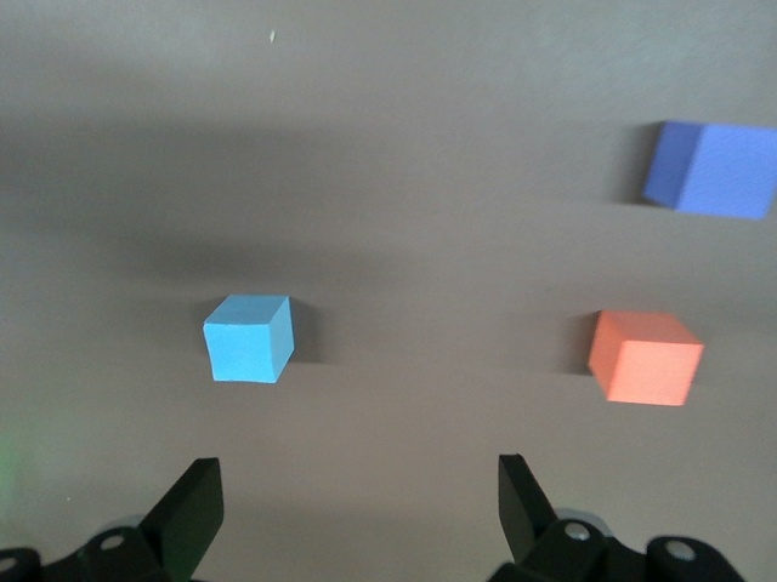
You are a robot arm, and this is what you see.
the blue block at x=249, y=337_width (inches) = 3.3
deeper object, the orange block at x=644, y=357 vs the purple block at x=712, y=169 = orange block
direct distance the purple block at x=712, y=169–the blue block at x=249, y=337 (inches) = 14.7
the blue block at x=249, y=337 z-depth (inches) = 16.0
